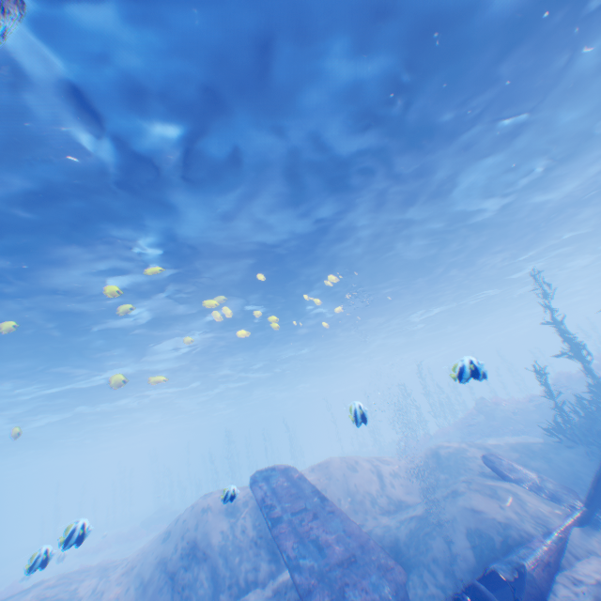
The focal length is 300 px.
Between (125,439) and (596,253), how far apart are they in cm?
7709

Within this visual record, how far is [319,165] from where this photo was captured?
1050 cm

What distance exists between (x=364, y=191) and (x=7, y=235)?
1264cm

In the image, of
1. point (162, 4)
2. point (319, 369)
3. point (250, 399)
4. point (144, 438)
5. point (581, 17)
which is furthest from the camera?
point (144, 438)

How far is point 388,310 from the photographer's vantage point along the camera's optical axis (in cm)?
2773

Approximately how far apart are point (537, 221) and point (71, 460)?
9389 centimetres

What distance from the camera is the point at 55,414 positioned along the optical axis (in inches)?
1204

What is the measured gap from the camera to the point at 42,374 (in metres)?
20.6

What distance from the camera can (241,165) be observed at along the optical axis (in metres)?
9.68

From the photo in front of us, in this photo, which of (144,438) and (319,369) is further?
(144,438)

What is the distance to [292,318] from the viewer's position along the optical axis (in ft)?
76.5

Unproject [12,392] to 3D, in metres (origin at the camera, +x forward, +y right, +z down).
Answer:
(22.08, -21.15, 6.73)

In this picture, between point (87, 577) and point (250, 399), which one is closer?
point (87, 577)

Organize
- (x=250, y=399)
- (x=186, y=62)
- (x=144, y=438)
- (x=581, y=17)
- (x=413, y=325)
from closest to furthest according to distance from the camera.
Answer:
(x=186, y=62)
(x=581, y=17)
(x=413, y=325)
(x=250, y=399)
(x=144, y=438)

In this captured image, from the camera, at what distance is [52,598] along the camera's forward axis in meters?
10.1

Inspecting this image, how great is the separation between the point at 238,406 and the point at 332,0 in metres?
60.7

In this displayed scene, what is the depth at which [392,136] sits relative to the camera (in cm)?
1017

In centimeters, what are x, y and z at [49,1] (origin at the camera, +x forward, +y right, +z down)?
(548, -458, -546)

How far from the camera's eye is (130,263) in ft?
41.3

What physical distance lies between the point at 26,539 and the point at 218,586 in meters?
82.6

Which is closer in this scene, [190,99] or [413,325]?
[190,99]

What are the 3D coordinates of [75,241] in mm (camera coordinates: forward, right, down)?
(10758, -8052, -2101)

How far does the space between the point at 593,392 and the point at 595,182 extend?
37.8ft
